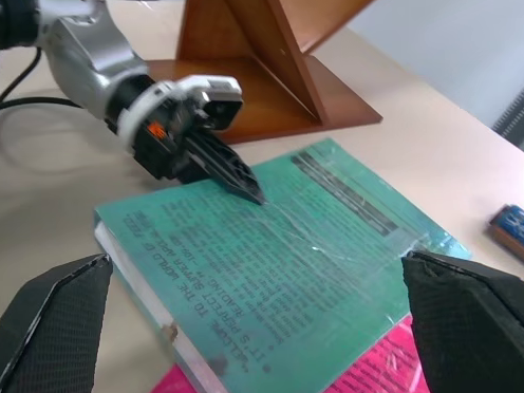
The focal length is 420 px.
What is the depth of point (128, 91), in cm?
29.9
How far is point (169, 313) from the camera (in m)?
0.228
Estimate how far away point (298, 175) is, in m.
0.354
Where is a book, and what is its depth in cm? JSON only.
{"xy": [268, 296], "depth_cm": 25.3}
